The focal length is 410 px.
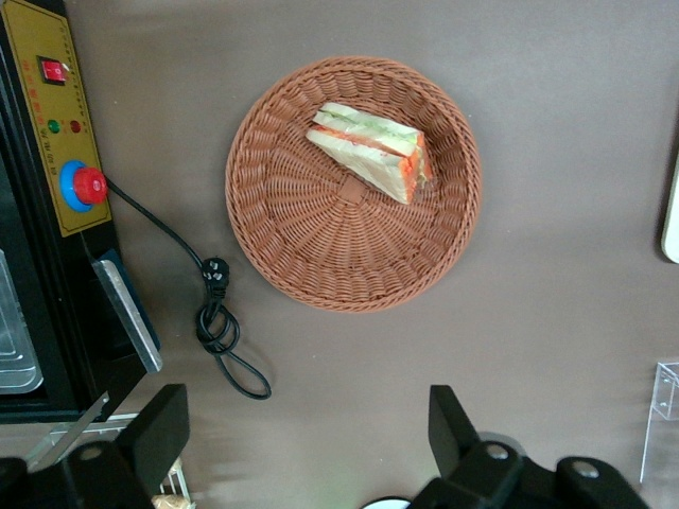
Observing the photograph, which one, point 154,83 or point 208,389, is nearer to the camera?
point 154,83

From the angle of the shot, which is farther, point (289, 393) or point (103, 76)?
point (289, 393)

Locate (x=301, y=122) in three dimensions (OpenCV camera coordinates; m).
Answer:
(-0.048, -0.163, 0.487)

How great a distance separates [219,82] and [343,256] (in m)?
0.259

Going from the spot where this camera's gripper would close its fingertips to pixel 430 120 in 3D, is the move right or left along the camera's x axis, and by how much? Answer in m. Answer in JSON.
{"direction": "right", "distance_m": 0.112}

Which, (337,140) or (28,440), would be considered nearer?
(337,140)

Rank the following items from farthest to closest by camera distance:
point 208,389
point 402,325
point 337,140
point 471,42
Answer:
1. point 208,389
2. point 402,325
3. point 471,42
4. point 337,140

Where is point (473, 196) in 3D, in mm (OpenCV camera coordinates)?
(150, -73, 470)

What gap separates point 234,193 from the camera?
47.5 centimetres

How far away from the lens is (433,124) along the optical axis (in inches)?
18.43

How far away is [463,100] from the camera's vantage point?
0.491m

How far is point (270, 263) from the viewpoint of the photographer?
1.672ft

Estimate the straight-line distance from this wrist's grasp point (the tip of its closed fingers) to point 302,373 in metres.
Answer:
0.464

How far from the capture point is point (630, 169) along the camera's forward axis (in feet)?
1.680

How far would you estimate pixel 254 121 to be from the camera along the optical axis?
44.9 cm

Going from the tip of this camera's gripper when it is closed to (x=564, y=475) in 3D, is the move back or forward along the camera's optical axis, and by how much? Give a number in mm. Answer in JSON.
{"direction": "back", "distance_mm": 69}

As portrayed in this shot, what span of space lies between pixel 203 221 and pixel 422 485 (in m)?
0.542

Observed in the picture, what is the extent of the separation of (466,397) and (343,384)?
0.187 meters

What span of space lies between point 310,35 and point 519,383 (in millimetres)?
552

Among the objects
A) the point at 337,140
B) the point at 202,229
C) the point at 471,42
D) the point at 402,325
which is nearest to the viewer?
the point at 337,140

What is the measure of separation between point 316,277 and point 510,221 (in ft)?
0.863

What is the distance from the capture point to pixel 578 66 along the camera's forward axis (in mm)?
477

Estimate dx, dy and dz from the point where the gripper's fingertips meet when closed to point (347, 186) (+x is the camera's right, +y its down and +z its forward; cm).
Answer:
(1.8, -14.3, 34.2)

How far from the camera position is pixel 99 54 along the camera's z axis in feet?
1.580

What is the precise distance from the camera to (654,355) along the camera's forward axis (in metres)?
0.592

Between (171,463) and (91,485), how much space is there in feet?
0.157

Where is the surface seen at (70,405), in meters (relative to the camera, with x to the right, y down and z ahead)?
(-0.308, 0.165, 0.463)
